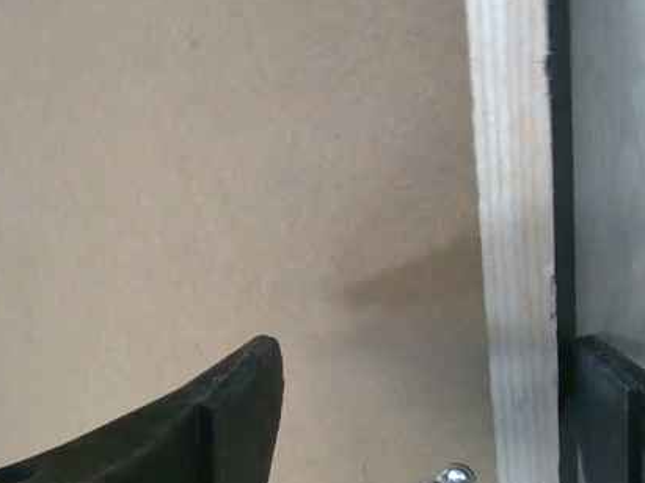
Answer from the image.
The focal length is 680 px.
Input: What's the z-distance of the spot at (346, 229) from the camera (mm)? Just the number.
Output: 163
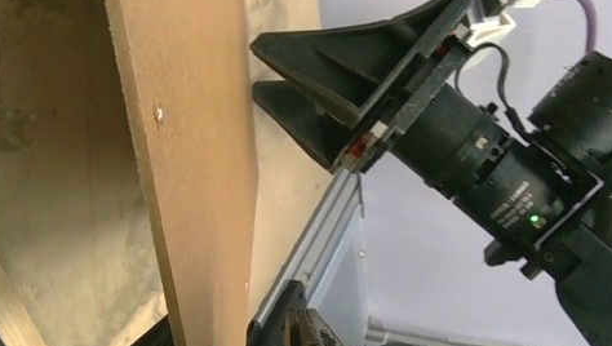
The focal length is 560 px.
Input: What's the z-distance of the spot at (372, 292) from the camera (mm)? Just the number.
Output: 758
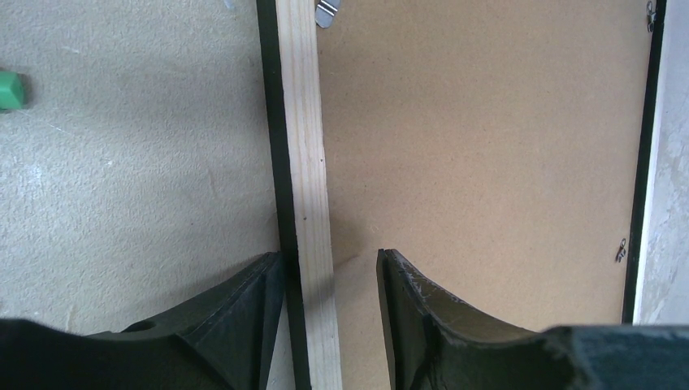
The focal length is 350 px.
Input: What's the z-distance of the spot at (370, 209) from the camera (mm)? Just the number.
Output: 172
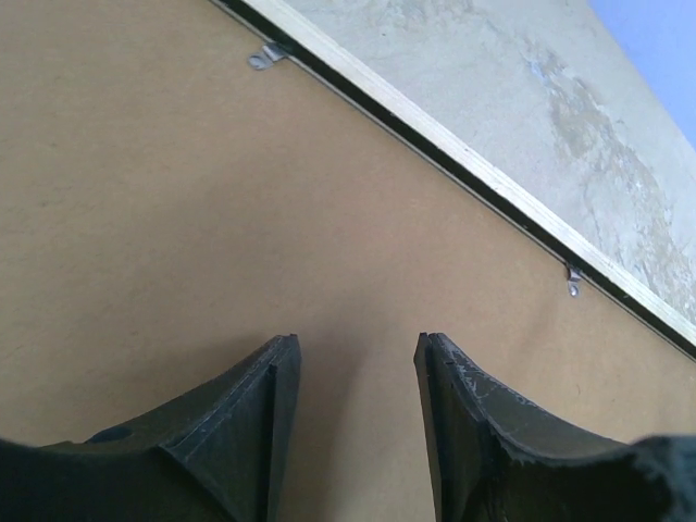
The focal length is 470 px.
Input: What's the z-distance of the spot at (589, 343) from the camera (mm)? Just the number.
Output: 235
